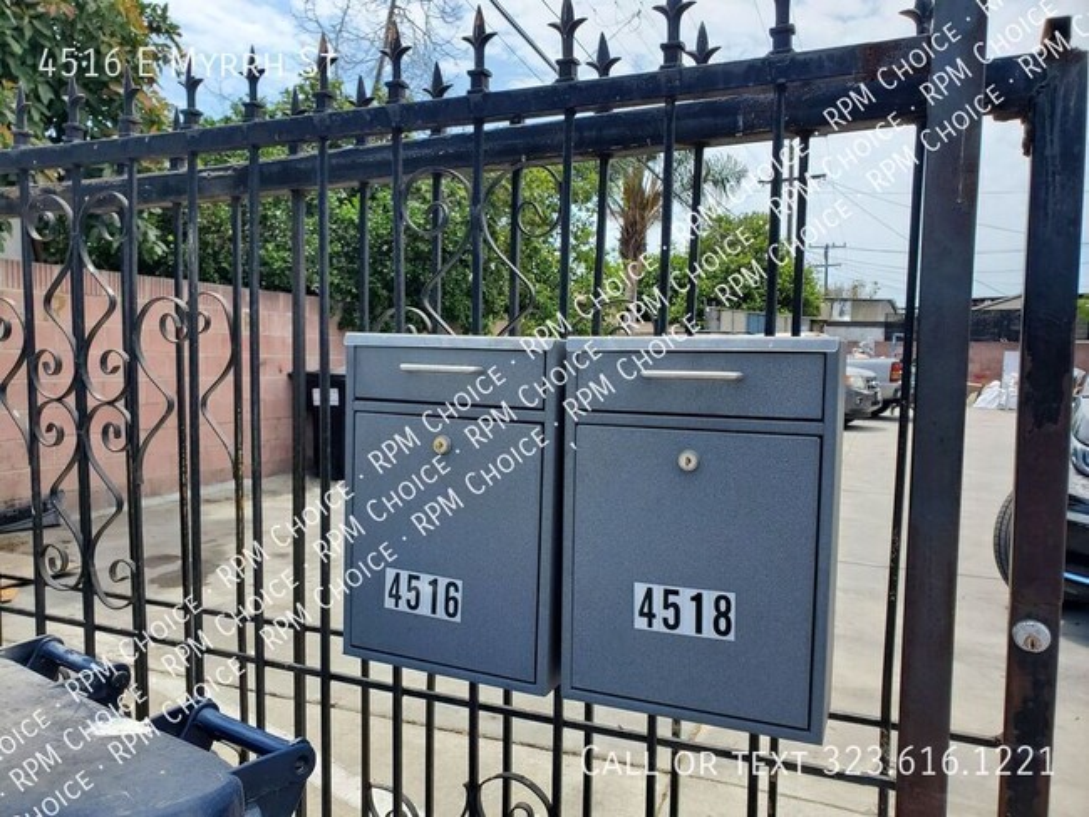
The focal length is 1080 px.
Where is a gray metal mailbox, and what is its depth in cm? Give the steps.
Location: (702, 528)
Opposite edges: (699, 337), (706, 722)
Size in pixels = sqrt((706 - 699)^2 + (722 - 337)^2) = 385 px
Physical size ≈ 40.1 cm
Distance = focal length * physical size / size in pixels = 1080 * 40.1 / 385 = 112.5 cm
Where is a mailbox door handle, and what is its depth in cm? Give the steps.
Location: (691, 375)
Opposite edges: (640, 374), (744, 375)
Size in pixels = sqrt((744 - 640)^2 + (375 - 374)^2) = 104 px
Physical size ≈ 10.8 cm
Distance = focal length * physical size / size in pixels = 1080 * 10.8 / 104 = 112.2 cm
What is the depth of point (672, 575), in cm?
114.0
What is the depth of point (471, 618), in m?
1.23
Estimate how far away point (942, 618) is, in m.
1.13
